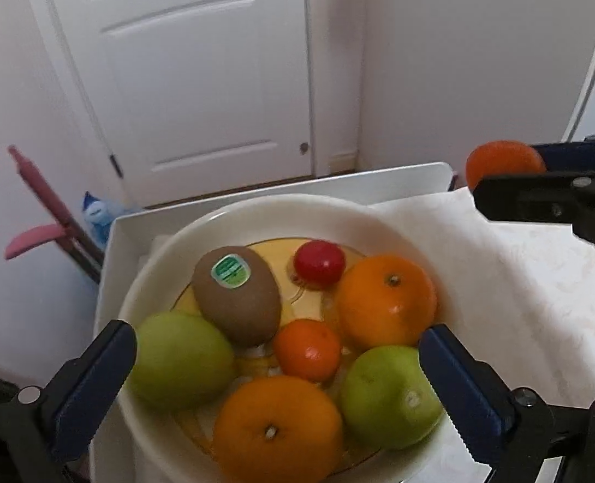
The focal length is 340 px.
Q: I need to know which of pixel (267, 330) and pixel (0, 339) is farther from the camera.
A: Looks like pixel (0, 339).
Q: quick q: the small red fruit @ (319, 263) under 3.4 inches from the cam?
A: no
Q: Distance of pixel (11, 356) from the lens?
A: Somewhere near 18.4 inches.
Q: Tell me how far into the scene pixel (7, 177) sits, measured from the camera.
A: The depth is 21.4 inches.
